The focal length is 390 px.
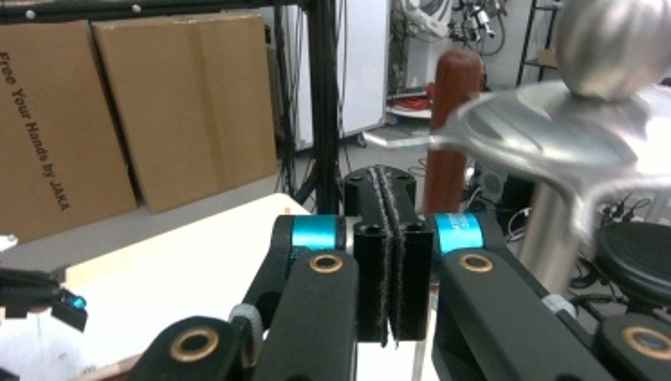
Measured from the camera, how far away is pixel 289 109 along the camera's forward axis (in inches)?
57.27

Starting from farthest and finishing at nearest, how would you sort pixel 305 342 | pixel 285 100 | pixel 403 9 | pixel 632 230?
pixel 403 9
pixel 285 100
pixel 632 230
pixel 305 342

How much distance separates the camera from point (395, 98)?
2.978 meters

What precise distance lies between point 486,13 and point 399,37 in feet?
2.161

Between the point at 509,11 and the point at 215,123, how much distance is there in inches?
96.02

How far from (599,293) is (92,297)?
1.611 meters

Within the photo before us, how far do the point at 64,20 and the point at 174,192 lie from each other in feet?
3.589

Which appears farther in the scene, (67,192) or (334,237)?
(67,192)

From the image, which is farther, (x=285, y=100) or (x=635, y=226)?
(x=285, y=100)

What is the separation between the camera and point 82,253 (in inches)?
67.77

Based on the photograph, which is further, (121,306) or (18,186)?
(18,186)

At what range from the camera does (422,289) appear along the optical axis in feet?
0.279

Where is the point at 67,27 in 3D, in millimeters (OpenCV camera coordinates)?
(-1084, -657, 1568)

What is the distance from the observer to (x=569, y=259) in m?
0.135

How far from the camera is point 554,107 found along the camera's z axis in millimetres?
116

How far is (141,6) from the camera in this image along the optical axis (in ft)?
3.643

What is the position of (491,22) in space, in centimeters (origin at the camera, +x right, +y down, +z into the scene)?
(123.3, -132.7, 306.7)

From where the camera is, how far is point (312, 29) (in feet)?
4.497

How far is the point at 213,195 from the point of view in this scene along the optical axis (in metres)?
2.145

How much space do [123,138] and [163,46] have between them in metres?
0.506

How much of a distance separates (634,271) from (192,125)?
1.808m

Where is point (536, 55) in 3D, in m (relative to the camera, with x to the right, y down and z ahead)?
(1.544, -1.040, 2.980)

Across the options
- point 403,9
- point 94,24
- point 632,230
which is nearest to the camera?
point 632,230
